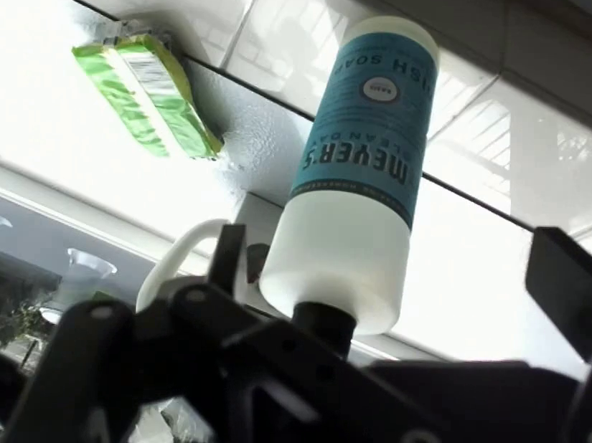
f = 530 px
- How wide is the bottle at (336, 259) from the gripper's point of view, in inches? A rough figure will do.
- Maybe 2 in.
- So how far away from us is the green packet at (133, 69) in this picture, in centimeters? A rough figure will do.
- About 37 cm from the camera.
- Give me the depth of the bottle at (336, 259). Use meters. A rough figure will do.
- Estimated at 0.20 m.
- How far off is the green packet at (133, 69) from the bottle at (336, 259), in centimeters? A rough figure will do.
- Close to 24 cm.
